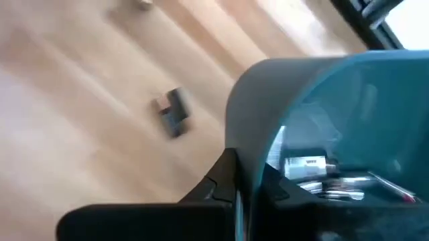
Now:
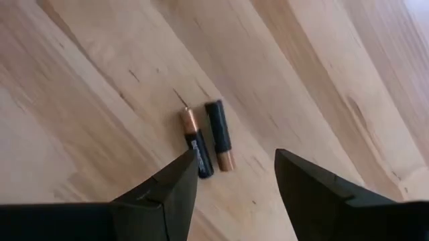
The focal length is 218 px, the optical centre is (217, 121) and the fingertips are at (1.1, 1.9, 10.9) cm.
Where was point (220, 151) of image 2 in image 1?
[184, 118]
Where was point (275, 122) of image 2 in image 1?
[216, 96]
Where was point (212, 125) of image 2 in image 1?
[178, 103]
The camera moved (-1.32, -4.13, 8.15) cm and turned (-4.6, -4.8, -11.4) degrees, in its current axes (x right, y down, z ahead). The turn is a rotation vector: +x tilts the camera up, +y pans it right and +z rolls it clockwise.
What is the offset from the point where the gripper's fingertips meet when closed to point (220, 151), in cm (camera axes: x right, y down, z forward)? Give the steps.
In image 1: (184, 118)
Lens distortion: small
With the camera's turn undone = (184, 118) rotated by (4.6, 4.8, 11.4) degrees = (205, 96)
Shift in y = 96 - 151 = -55 px
Pixels from centre = 96 - 121 = -25 px
Depth = (focal length * move down - pixels from centre * move ahead) / shift = (218 * (-4.13) - (-25) * 8.15) / (-55) = (-900.34 - (-203.75)) / (-55) = -696.59 / (-55) = 12.7 cm
Right of the camera = (x - centre x) * depth / focal length = (220 - 217) * 12.7 / 218 = 0.2 cm
Down from the camera = (y - centre y) * depth / focal length = (151 - 121) * 12.7 / 218 = 1.7 cm
Offset = (right, down, depth) - fingertips = (0.2, 1.7, 12.7) - (1.1, 1.9, 10.9) = (-0.9, -0.2, 1.8) cm
If I closed now, would that point be between the fingertips? no
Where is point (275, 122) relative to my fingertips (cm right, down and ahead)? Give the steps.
In image 1: (216, 96)
Lens distortion: small
With the camera's turn undone = (216, 96) rotated by (4.6, 4.8, 11.4) degrees = (241, 80)
Shift in y = 80 - 122 = -42 px
Pixels from centre = 80 - 121 = -41 px
Depth = (focal length * move down - pixels from centre * move ahead) / shift = (218 * (-4.13) - (-41) * 8.15) / (-42) = (-900.34 - (-334.15)) / (-42) = -566.19 / (-42) = 13.5 cm
Right of the camera = (x - centre x) * depth / focal length = (275 - 217) * 13.5 / 218 = 3.6 cm
Down from the camera = (y - centre y) * depth / focal length = (122 - 121) * 13.5 / 218 = 0.1 cm
Offset = (right, down, depth) - fingertips = (3.6, 0.1, 13.5) - (1.1, 1.9, 10.9) = (2.5, -1.8, 2.6) cm
If I closed now, would that point be between the fingertips? no
